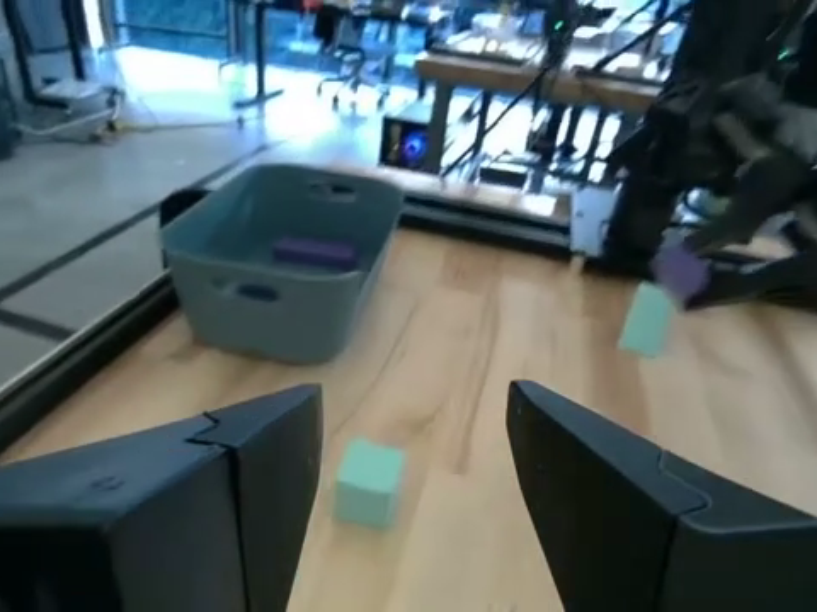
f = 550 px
**Question:** Within the camera frame, is the little cyan cube at (370, 470) situated up or down from the teal bin at (268, 308)?
[1] down [2] up
**Answer:** 1

**Question:** Is the teal bin at (268, 308) situated to the left of the gripper?
[1] Yes [2] No
**Answer:** 1

**Question:** Would a 0.1 meters forward shift leave the gripper's fingertips short of the teal bin at (268, 308)?
[1] No [2] Yes
**Answer:** 2

